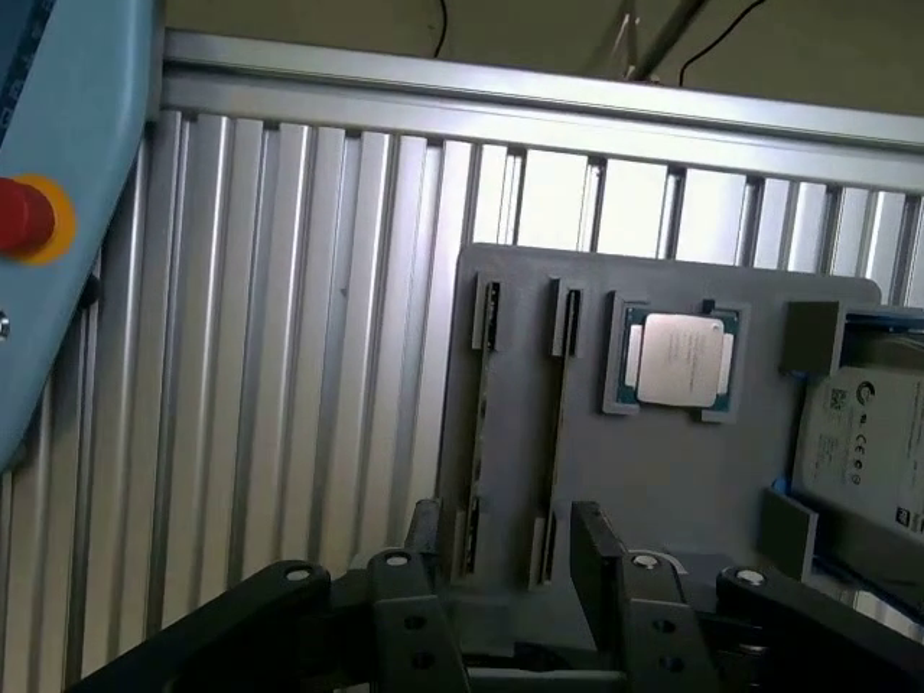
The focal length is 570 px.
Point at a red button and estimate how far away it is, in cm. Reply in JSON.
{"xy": [26, 215], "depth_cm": 21.8}
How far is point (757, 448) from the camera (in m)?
0.281
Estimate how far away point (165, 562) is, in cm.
29.2
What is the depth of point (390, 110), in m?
0.275
